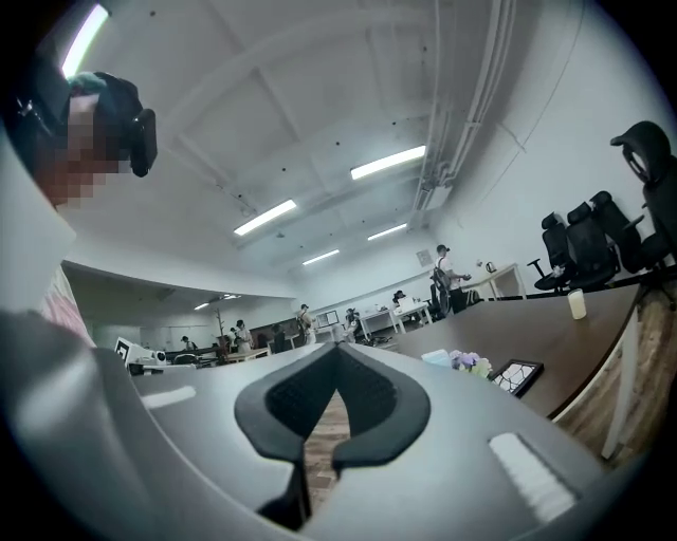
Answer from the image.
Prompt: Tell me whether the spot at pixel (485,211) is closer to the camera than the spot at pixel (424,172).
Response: yes

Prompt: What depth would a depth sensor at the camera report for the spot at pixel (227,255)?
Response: 3.58 m

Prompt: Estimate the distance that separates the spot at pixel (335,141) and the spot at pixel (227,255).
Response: 3.57 m

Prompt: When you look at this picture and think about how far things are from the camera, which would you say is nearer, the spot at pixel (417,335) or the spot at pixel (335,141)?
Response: the spot at pixel (417,335)

